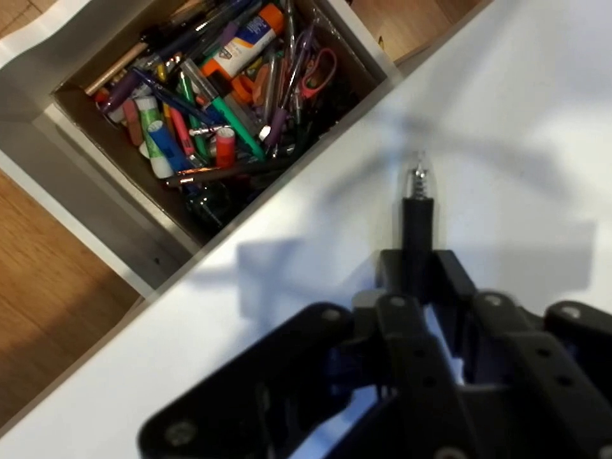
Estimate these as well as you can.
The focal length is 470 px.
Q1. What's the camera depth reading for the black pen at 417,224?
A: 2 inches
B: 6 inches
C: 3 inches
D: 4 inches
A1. B

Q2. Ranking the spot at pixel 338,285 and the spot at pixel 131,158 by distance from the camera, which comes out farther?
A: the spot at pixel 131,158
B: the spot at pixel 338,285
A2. A

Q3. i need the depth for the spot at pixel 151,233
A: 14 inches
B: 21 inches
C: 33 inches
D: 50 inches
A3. B

